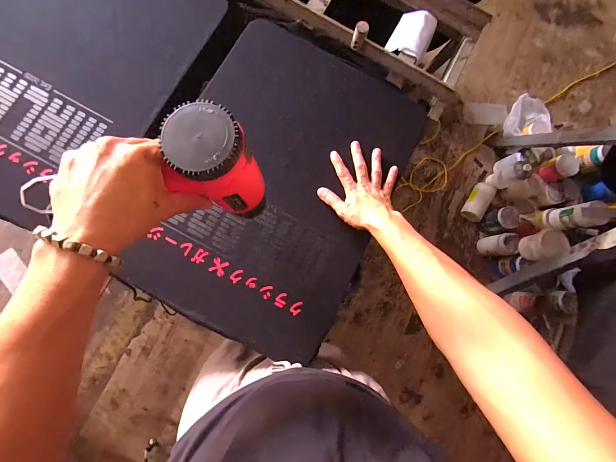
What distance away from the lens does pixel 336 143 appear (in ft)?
1.871

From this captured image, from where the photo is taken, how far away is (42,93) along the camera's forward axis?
0.534 meters

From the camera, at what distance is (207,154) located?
0.838 ft

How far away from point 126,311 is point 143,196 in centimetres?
122.8

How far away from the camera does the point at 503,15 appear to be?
131.4 cm

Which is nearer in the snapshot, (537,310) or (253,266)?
(253,266)

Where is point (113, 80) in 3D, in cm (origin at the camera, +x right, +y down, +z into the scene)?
(-36.4, -28.1, 55.6)

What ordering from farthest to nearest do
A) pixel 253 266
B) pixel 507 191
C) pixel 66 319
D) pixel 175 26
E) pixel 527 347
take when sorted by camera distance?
1. pixel 507 191
2. pixel 175 26
3. pixel 253 266
4. pixel 527 347
5. pixel 66 319

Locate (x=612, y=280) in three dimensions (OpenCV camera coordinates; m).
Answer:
(0.691, 0.113, 0.675)

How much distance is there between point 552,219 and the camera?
124.6 cm

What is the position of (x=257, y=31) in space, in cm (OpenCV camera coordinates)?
(-10.0, -39.3, 58.4)

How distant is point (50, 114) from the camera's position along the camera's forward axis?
533 mm

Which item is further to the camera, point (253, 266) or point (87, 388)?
point (87, 388)

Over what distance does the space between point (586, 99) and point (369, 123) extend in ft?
5.155

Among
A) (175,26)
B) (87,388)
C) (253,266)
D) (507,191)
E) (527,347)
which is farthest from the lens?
(507,191)

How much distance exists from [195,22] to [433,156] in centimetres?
112.3

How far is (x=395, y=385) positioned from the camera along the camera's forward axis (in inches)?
52.81

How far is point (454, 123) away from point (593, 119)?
0.671 meters

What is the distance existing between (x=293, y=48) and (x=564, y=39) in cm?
161.5

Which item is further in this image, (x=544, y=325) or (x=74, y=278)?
(x=544, y=325)

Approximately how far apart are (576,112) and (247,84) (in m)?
1.706

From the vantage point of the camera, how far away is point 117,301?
4.084ft

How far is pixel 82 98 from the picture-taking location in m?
0.538
